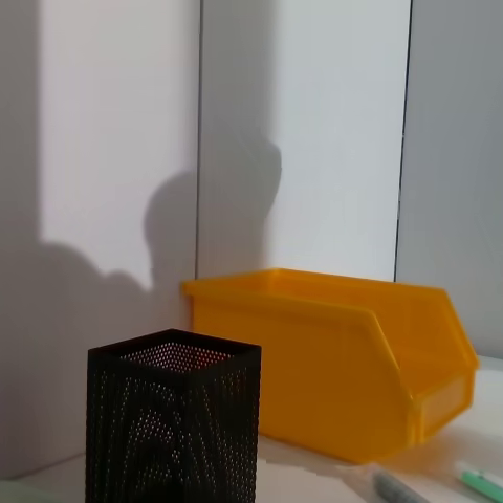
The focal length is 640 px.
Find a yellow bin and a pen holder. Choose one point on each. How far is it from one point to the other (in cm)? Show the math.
Yellow bin: pixel (370, 364), depth ≈ 44.7 cm
Pen holder: pixel (175, 393), depth ≈ 32.4 cm
Difference across the image ≈ 11.4 cm
Depth difference = 44.7 - 32.4 = 12.3 cm
Total distance = √(difference across the image² + depth difference²) = √(11.4² + 12.3²) = 16.8 cm
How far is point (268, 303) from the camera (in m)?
0.491
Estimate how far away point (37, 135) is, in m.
0.420
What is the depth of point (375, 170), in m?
0.821
